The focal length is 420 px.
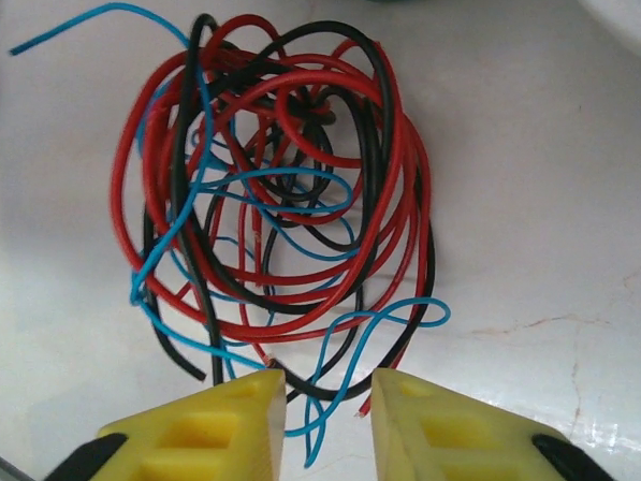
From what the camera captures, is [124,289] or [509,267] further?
[124,289]

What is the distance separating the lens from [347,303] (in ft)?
0.624

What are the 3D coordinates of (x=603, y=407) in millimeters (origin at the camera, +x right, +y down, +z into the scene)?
(98, 58, 144)

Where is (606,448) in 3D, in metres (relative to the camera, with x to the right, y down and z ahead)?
(0.100, 0.073, 0.146)

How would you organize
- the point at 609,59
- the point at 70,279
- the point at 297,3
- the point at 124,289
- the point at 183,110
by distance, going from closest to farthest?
the point at 183,110 < the point at 609,59 < the point at 297,3 < the point at 124,289 < the point at 70,279

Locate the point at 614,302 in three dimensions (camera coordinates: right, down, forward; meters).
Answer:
(0.098, 0.020, 0.138)

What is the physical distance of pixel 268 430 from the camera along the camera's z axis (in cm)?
7.3

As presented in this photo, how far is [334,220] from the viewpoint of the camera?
0.563 feet

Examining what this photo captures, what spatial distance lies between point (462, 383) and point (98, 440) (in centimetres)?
14.2

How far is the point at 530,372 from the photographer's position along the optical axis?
15.5 centimetres

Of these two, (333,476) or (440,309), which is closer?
(440,309)

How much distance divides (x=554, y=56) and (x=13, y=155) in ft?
1.213

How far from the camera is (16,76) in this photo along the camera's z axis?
0.309 m

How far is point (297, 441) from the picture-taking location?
0.717 ft

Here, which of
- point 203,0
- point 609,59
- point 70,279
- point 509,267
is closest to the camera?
point 609,59

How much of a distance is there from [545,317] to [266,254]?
0.123 metres

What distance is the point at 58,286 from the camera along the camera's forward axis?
32.1 cm

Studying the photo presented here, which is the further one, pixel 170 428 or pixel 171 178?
pixel 171 178

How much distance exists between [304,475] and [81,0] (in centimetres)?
30.7

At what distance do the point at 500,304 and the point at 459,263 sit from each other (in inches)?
0.84

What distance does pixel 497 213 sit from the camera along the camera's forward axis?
153mm

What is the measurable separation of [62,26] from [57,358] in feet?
0.807

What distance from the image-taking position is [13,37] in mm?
303
